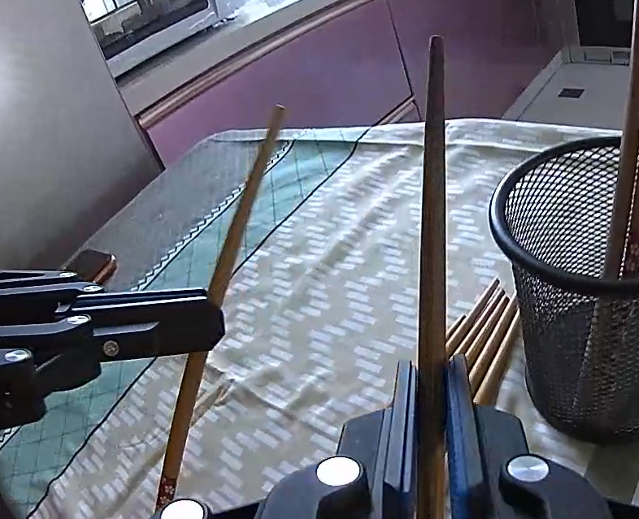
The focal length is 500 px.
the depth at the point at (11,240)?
Estimated at 570 mm.
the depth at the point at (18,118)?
Estimated at 544 mm.
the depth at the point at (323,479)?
Estimated at 78 mm.
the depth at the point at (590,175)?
Estimated at 177 mm.
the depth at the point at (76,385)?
Estimated at 134 mm.
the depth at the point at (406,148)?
Estimated at 414 mm.
